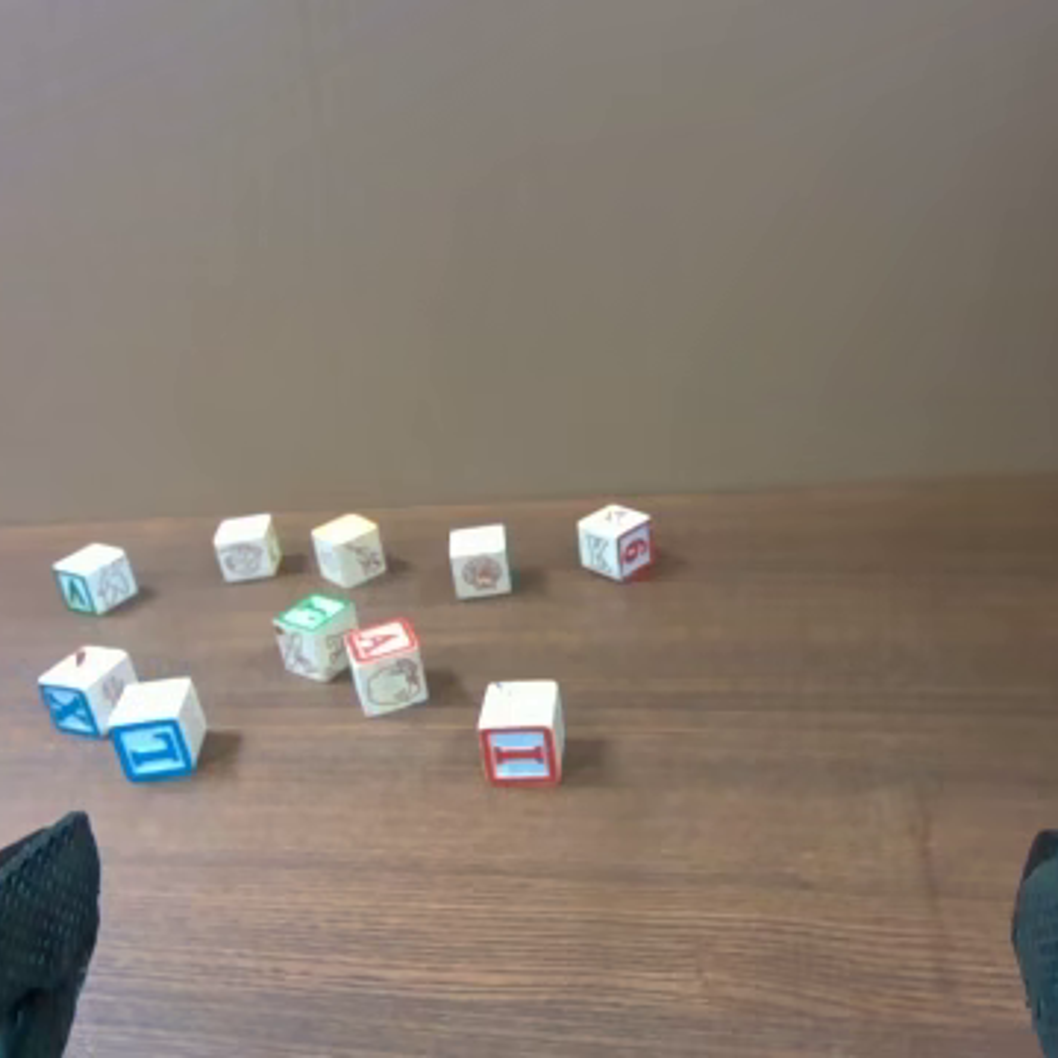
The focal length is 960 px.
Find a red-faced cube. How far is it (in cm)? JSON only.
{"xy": [518, 730], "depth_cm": 37.4}
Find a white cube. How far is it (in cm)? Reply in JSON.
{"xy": [92, 571], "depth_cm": 54.8}
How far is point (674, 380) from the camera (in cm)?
59.7
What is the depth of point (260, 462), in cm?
65.7
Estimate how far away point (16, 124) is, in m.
0.57
